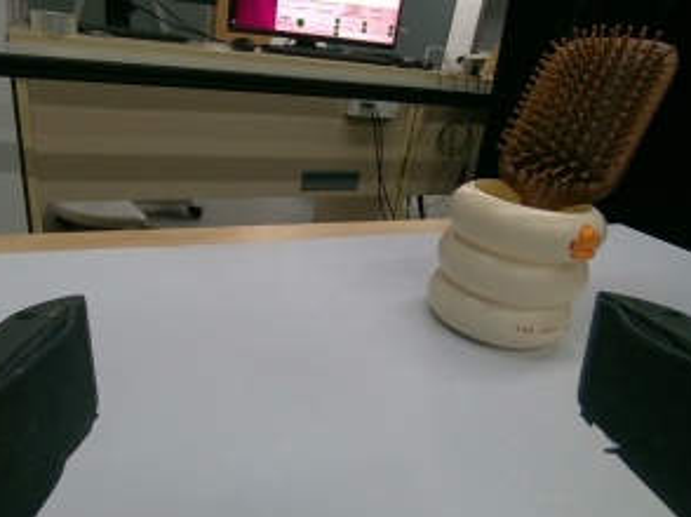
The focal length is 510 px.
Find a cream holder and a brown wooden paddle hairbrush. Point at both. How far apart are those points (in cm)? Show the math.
Cream holder: pixel (515, 250), depth ~ 32.3 cm
Brown wooden paddle hairbrush: pixel (591, 99), depth ~ 34.3 cm
Offset across the image ~ 12.0 cm
Depth offset = 34.3 - 32.3 = 2.0 cm
Total distance = sqrt(offset across the image**2 + depth offset**2) = sqrt(12.0**2 + 2.0**2) = 12.2 cm
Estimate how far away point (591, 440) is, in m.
0.275
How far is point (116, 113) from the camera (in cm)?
134.4
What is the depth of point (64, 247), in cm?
48.0
